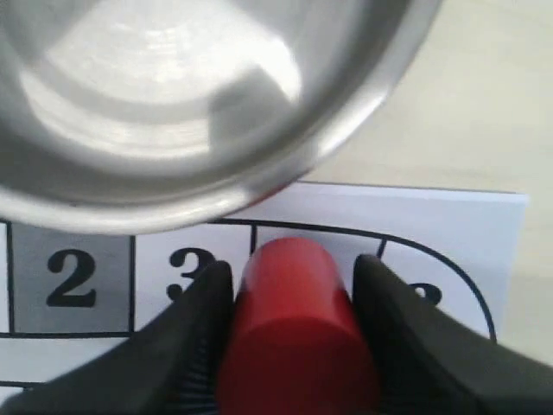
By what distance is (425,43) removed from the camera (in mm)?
156

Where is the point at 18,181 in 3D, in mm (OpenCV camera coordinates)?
(-74, -2, 123)

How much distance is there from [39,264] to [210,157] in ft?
0.26

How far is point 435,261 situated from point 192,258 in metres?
0.09

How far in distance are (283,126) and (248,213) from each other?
0.04 metres

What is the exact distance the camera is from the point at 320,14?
0.15 metres

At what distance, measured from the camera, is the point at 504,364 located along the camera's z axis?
6.3cm

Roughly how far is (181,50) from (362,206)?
0.09m

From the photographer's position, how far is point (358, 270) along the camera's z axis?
0.11m

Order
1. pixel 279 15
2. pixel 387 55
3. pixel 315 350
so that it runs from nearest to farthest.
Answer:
pixel 315 350 → pixel 387 55 → pixel 279 15

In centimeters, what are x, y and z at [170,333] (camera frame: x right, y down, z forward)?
(-1.9, 2.6, 7.8)

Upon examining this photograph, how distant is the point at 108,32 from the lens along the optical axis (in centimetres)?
15.2

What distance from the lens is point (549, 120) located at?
16.1cm

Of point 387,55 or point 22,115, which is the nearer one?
point 387,55

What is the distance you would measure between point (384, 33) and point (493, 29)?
61 mm

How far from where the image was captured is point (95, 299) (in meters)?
0.17

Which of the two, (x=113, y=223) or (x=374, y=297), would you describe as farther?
(x=113, y=223)

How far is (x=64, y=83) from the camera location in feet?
0.50

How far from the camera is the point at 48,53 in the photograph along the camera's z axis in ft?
0.50

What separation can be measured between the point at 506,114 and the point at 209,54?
0.11 metres

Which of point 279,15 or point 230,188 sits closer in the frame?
point 230,188

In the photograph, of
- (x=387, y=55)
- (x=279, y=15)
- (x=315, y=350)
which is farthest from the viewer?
(x=279, y=15)

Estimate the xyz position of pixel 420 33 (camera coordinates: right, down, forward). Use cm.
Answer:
(3.8, -4.1, 11.3)
